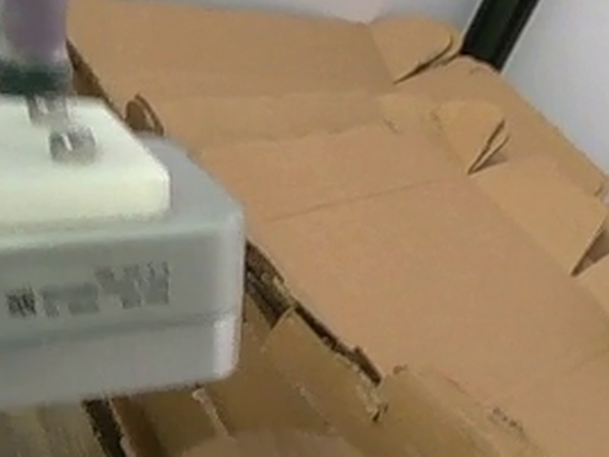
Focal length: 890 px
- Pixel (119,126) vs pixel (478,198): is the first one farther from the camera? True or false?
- False
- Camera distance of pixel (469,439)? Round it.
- 30 centimeters
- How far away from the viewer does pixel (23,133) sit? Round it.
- 12 centimeters
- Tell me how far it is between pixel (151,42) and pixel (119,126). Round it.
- 45 centimeters
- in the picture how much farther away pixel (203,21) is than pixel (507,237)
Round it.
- 9 centimeters
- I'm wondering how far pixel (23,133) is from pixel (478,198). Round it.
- 44 centimeters
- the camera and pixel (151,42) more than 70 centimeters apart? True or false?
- False
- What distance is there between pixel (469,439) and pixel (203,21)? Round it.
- 39 centimeters
